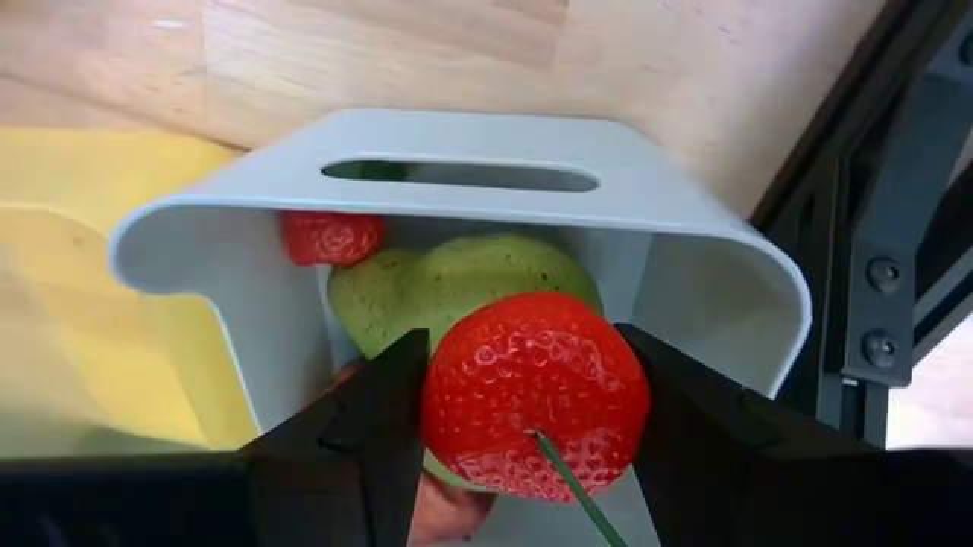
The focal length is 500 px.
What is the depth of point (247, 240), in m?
0.142
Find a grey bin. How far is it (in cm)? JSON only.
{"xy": [455, 145], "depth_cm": 12.8}
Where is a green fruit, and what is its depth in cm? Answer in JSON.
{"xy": [455, 281], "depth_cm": 13.8}
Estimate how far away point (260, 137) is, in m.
0.168
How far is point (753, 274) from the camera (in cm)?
10.7
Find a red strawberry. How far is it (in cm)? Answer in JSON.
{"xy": [531, 397], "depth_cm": 7.9}
